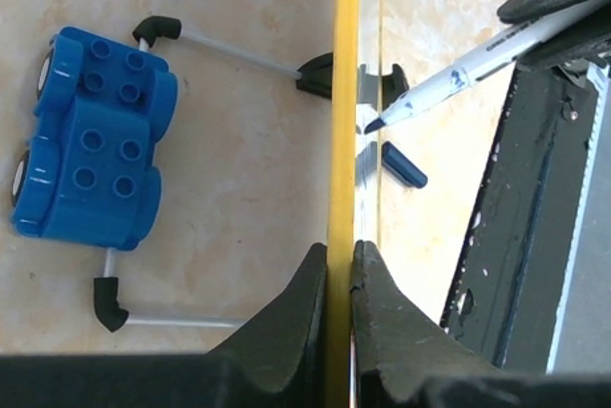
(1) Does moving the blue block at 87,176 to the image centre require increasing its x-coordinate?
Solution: yes
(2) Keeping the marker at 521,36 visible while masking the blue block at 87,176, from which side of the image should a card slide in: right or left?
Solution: left
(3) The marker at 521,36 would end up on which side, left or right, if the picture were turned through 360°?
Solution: right
